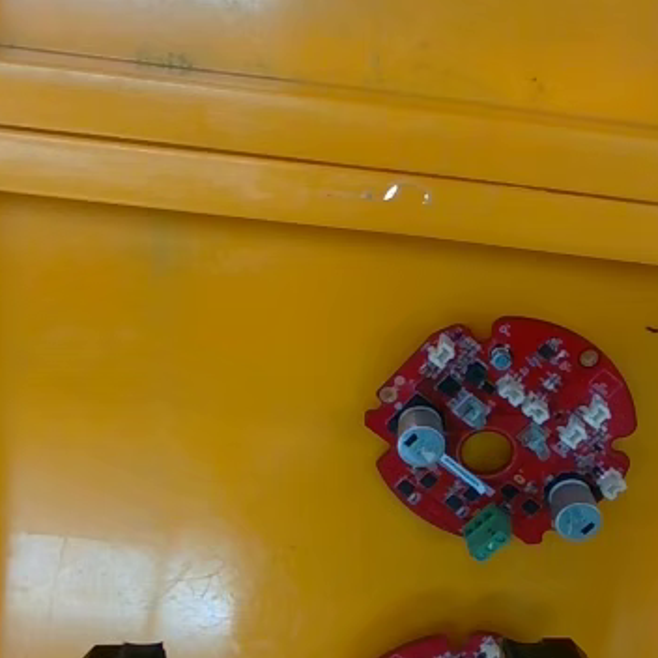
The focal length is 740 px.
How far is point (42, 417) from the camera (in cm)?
26.6
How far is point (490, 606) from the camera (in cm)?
29.3
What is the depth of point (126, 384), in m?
0.26
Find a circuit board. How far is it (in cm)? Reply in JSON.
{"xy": [554, 400], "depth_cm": 25.6}
